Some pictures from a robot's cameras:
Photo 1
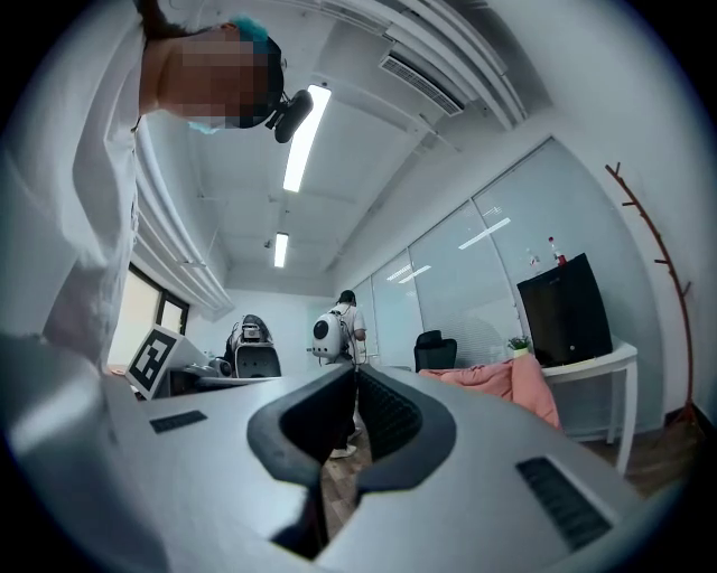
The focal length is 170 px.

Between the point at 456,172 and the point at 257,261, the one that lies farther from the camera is the point at 257,261.
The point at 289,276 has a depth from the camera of 4.6 m.
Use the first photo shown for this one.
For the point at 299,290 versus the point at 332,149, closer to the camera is the point at 332,149.
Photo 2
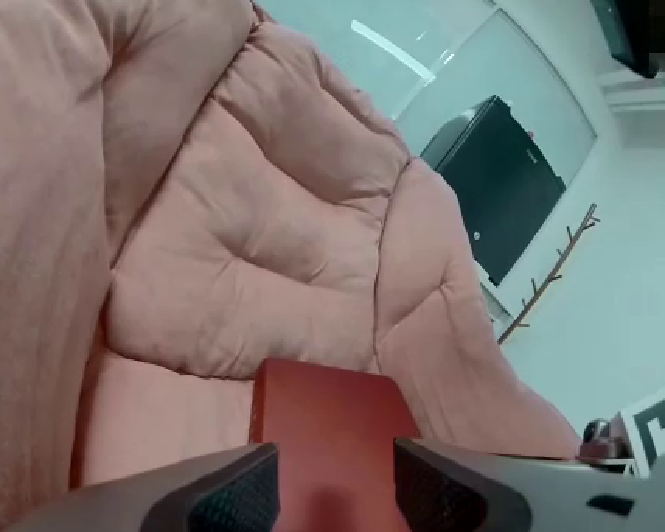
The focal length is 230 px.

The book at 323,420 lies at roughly 0.2 m from the camera.
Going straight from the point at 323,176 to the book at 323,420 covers 0.3 m.
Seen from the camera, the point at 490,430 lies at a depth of 0.2 m.
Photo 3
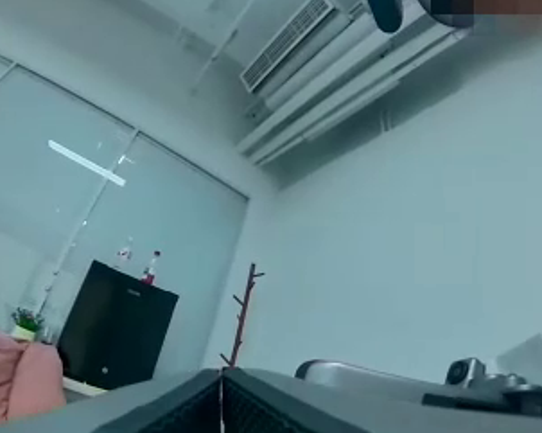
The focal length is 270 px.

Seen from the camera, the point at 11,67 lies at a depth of 1.3 m.
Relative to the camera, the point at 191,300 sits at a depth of 1.7 m.
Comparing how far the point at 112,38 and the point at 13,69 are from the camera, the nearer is the point at 13,69.
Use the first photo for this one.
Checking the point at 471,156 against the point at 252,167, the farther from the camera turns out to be the point at 252,167.
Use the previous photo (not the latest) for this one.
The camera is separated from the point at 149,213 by 0.2 m.
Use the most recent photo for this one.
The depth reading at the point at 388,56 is 1.5 m.
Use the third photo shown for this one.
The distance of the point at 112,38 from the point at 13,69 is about 0.9 m.
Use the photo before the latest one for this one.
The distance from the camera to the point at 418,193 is 0.5 m.
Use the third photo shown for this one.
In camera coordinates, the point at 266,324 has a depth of 1.8 m.
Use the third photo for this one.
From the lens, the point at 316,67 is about 1.7 m away.
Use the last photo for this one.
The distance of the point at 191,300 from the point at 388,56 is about 2.0 m.
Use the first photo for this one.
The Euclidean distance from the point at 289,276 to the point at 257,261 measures 1.0 m.
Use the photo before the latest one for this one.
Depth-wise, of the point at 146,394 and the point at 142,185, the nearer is the point at 146,394.
